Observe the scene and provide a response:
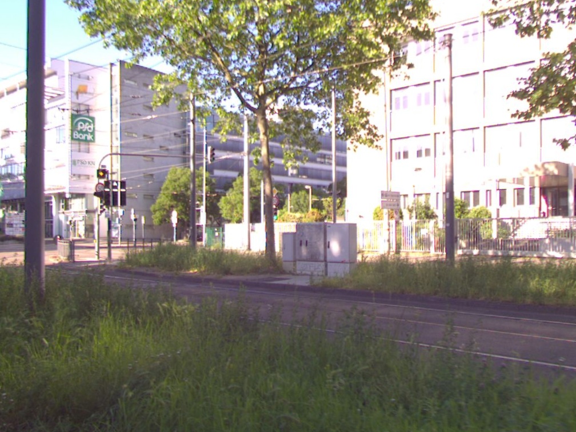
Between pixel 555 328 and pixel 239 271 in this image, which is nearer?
pixel 555 328

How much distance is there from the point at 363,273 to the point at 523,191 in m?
40.6

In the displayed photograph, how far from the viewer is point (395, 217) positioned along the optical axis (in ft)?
130

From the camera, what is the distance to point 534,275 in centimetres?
1114

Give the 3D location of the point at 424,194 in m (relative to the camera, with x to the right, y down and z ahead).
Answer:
(12.58, -1.90, 52.17)

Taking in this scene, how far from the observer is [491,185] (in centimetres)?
3901

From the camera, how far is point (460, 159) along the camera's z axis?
4943cm

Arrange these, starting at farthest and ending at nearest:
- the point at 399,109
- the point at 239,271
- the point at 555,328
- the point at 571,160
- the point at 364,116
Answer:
the point at 399,109 > the point at 571,160 > the point at 364,116 > the point at 239,271 > the point at 555,328

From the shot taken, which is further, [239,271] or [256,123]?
[256,123]

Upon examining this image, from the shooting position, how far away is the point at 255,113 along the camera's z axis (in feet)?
77.8

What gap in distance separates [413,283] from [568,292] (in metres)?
3.35

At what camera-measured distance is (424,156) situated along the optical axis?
2060 inches

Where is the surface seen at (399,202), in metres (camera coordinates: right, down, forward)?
(6.59, -0.77, 33.61)

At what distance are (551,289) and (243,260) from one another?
1163cm

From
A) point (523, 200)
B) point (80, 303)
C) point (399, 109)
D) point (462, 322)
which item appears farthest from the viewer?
point (399, 109)

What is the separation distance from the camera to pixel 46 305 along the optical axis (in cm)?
697

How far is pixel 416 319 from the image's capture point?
957cm

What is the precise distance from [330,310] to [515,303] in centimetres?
340

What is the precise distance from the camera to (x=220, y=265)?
728 inches

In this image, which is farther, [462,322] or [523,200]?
[523,200]

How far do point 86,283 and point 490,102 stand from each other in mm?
46080

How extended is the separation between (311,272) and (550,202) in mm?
33554

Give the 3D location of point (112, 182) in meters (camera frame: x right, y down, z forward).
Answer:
(-7.67, -1.46, 25.28)
